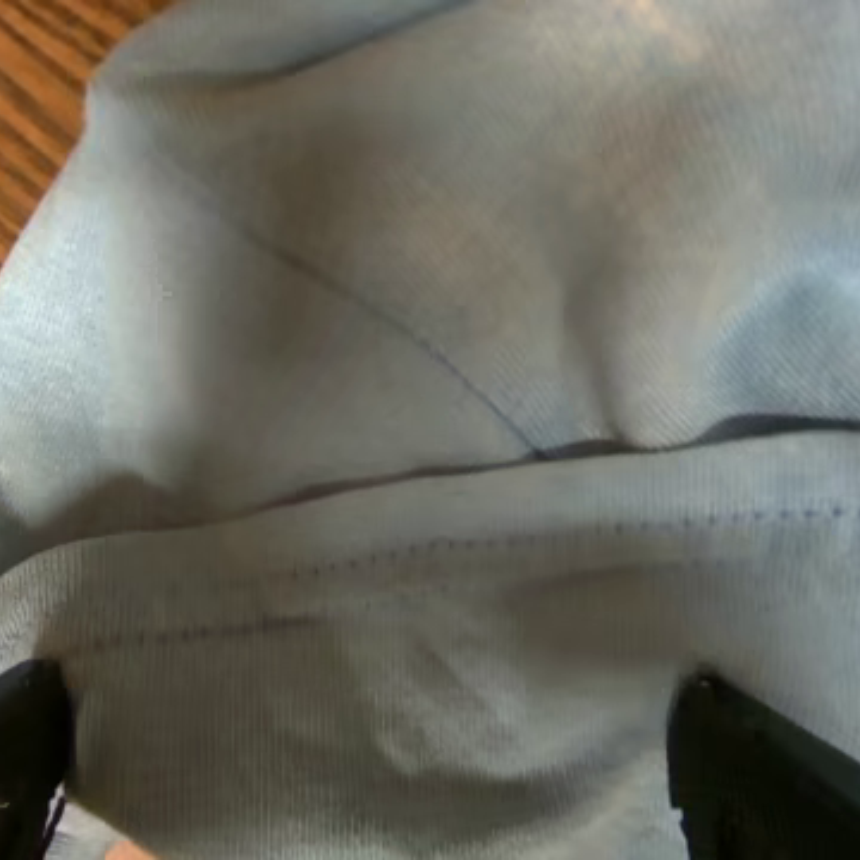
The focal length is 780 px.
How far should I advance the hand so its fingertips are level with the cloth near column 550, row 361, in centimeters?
2.1cm
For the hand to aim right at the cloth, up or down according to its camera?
up
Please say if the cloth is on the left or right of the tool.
right
